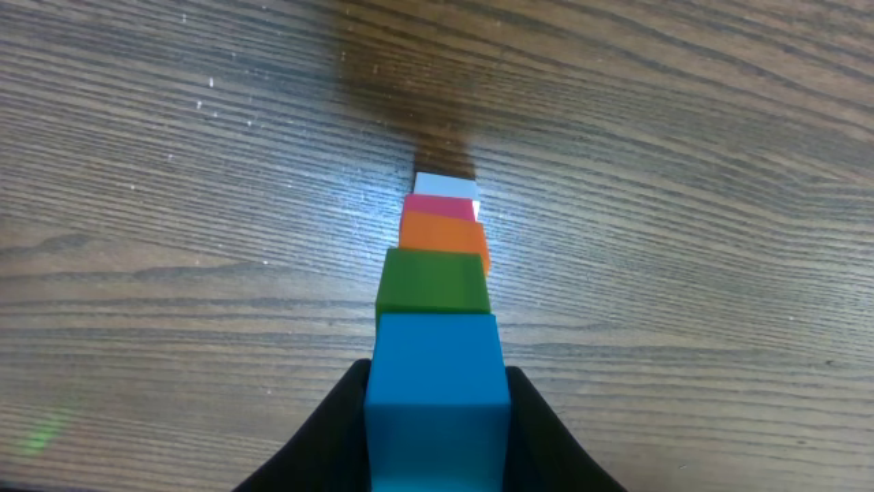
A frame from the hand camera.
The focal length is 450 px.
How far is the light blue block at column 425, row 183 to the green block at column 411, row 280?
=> roughly 86 mm
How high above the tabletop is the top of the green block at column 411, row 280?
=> roughly 101 mm
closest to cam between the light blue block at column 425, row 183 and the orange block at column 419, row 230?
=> the orange block
